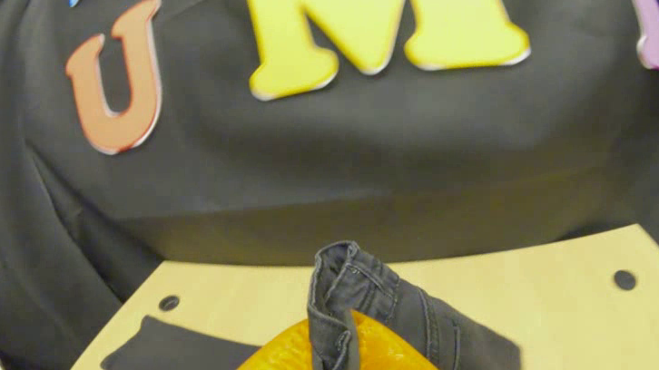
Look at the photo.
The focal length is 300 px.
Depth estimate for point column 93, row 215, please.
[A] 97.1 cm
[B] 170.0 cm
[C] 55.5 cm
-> C
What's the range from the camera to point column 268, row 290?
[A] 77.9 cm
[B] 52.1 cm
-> B
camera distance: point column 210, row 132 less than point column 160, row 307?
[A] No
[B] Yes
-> B
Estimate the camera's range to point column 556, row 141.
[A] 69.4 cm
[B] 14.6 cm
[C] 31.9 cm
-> C
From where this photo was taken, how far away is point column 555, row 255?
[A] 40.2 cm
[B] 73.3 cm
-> A
